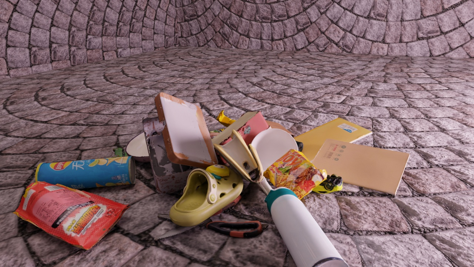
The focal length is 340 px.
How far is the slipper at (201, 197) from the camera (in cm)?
68.3
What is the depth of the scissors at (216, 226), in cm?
66.4
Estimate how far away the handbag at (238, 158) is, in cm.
74.1
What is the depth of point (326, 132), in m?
0.961
